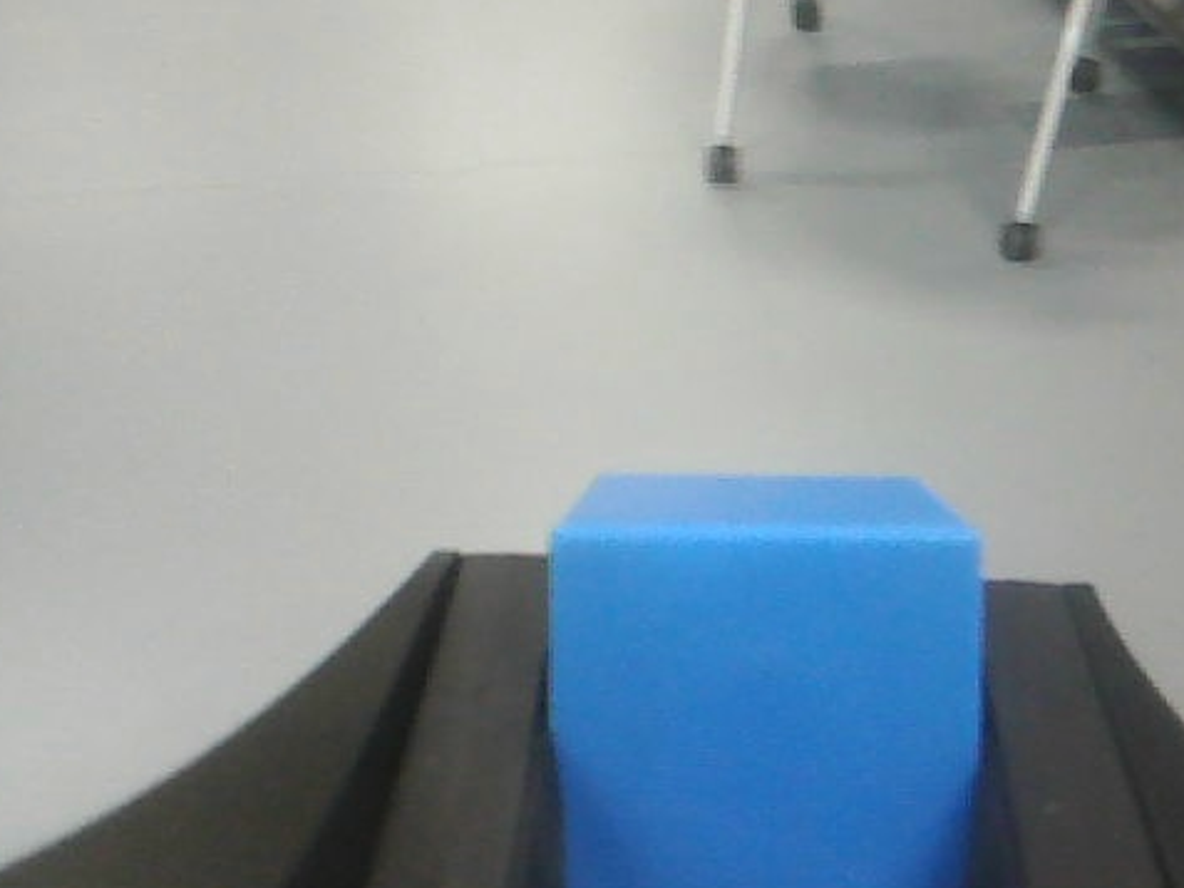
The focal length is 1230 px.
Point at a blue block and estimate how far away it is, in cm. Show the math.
Pixel: (770, 636)
Opposite edges: (552, 716), (979, 716)
Size in the image = 979 − 552 = 427 px
Actual size ≈ 4.1 cm
Distance = focal length × actual size / size in the image = 1230 × 4.1 / 427 = 11.8 cm
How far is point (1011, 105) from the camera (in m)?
2.035
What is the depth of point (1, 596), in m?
1.211
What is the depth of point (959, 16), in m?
2.251
